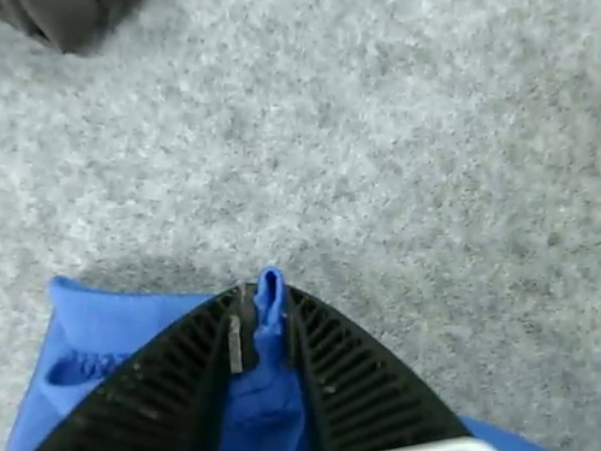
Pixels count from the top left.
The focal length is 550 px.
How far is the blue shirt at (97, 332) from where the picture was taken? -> 123 mm.
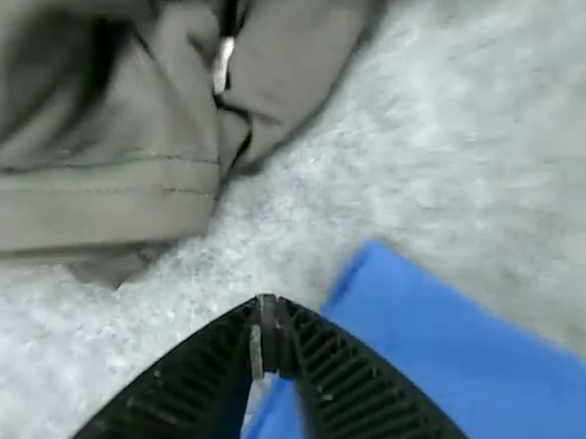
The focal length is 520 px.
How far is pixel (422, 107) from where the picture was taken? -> 137 mm.
